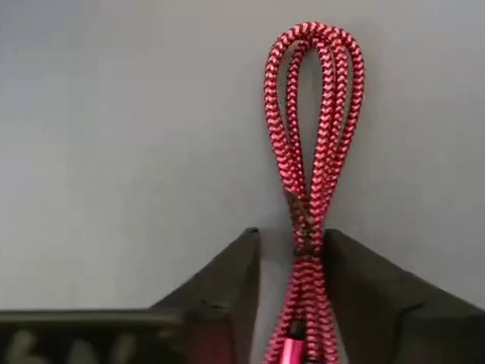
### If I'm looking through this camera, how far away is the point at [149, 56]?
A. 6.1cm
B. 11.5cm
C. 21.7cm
B

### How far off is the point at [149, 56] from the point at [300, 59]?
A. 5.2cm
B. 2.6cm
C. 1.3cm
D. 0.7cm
A

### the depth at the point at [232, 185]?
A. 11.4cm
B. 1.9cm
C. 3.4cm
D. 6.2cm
A

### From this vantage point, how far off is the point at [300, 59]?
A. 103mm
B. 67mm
A

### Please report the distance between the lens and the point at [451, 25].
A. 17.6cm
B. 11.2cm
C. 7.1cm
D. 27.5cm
B

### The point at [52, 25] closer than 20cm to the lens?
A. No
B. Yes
B

